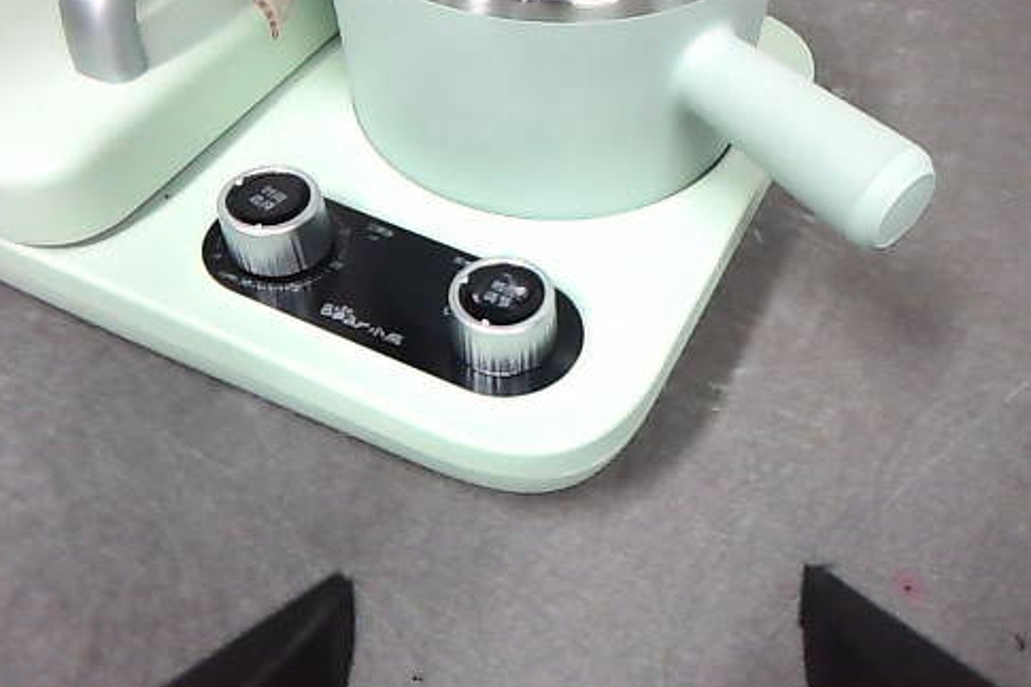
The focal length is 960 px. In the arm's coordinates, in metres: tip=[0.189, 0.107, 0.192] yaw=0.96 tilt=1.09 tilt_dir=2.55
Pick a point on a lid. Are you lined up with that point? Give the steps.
Lid: at (32, 152)
Going straight down, the gripper lands: below the image
Error right in the image ≈ -0.175 m
Error up in the image ≈ 0.192 m
Image right, in the arm's axes = (cos(yaw), sin(yaw)) = (cos(0.96), sin(0.96)) = (0.574, 0.819)
Image up, in the arm's axes = (-sin(yaw), cos(yaw)) = (-0.819, 0.574)
Move = error right × image right + error up × image up = -0.175 × (0.574, 0.819) + 0.192 × (-0.819, 0.574) = (-0.258, -0.033) m
Goal = tip + move = (0.189, 0.107) + (-0.258, -0.033) = (-0.069, 0.074) m
Length of the move = √((-0.258)² + (-0.033)²) = 0.260 m
Lined up (within 0.02 m)? 0.260 ≥ 0.02, so no
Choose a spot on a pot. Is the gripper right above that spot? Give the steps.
Pot: at (528, 94)
Going straight down, the gripper lands: below the image
Error right in the image ≈ -0.019 m
Error up in the image ≈ 0.204 m
Image right, in the arm's axes = (cos(yaw), sin(yaw)) = (cos(0.96), sin(0.96)) = (0.574, 0.819)
Image up, in the arm's axes = (-sin(yaw), cos(yaw)) = (-0.819, 0.574)
Move = error right × image right + error up × image up = -0.019 × (0.574, 0.819) + 0.204 × (-0.819, 0.574) = (-0.178, 0.102) m
Goal = tip + move = (0.189, 0.107) + (-0.178, 0.102) = (0.011, 0.209) m
Length of the move = √((-0.178)² + 0.102²) = 0.205 m
Lined up (within 0.02 m)? 0.205 ≥ 0.02, so no
